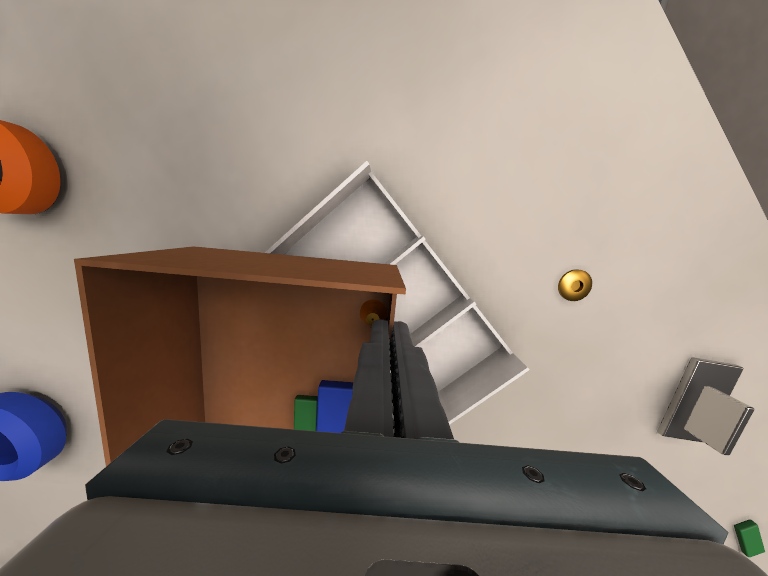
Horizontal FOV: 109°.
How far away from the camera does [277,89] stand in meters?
0.234

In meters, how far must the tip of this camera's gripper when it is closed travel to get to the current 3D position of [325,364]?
0.068

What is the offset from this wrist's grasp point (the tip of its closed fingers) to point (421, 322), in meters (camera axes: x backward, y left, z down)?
(-0.073, -0.035, -0.001)

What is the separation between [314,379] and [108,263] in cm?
15.7

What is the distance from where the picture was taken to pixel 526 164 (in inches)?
9.77

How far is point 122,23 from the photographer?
224 mm

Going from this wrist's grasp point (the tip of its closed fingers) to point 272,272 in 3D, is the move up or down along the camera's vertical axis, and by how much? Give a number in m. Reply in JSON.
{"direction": "up", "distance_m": 0.044}

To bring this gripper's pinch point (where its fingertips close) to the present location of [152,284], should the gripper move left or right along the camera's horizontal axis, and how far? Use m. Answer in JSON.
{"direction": "left", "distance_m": 0.151}

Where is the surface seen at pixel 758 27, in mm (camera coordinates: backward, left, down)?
(-884, -1215, -845)

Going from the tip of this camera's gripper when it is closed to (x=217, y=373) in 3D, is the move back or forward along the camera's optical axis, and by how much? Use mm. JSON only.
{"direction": "forward", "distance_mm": 30}

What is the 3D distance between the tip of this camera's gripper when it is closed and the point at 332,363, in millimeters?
63

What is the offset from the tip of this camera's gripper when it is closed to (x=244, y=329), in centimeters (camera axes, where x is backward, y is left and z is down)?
(-2.1, 11.9, -0.1)

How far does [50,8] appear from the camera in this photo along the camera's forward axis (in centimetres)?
22.1

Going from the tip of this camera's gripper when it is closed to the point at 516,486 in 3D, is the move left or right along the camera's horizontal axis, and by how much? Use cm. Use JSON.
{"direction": "right", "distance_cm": 2.6}

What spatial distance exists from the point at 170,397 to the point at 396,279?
0.188m

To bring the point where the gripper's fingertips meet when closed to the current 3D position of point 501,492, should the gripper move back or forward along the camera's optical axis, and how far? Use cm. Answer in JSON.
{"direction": "back", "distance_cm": 14.6}

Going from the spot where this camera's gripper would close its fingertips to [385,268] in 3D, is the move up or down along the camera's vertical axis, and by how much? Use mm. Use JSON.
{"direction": "up", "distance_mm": 50}

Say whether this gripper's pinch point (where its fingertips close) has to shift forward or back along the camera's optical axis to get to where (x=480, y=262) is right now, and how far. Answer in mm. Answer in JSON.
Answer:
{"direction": "forward", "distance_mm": 63}

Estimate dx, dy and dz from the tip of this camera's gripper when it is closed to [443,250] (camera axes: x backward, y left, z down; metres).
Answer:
(-0.060, -0.054, -0.072)

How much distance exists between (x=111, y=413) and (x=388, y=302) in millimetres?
181
